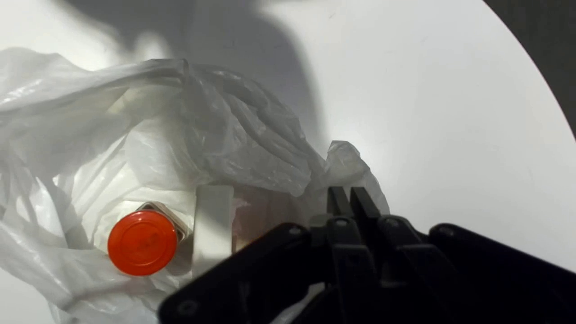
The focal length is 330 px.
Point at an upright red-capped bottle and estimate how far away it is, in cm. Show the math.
Pixel: (142, 243)
Endpoints: (122, 218), (168, 263)
Apparent span = sqrt((168 - 122)^2 + (263 - 218)^2) = 64 px
Real span ≈ 4.4 cm
Distance = focal length * real span / apparent span = 330 * 4.4 / 64 = 22.7 cm
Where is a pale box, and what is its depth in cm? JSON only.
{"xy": [212, 220], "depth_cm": 29.2}
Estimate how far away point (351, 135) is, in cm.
39.7
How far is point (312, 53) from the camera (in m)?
0.39
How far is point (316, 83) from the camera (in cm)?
38.8
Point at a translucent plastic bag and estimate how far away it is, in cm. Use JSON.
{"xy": [252, 139], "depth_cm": 30.7}
